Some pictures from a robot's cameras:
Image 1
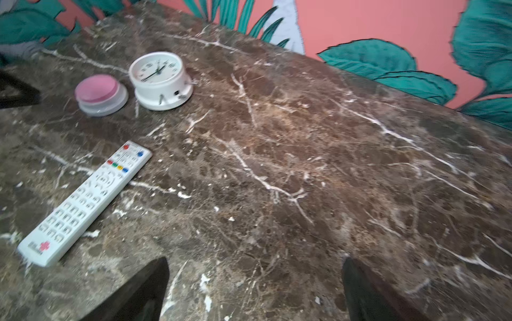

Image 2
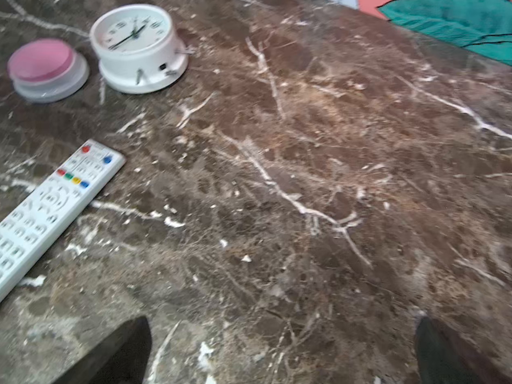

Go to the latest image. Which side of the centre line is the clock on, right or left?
left
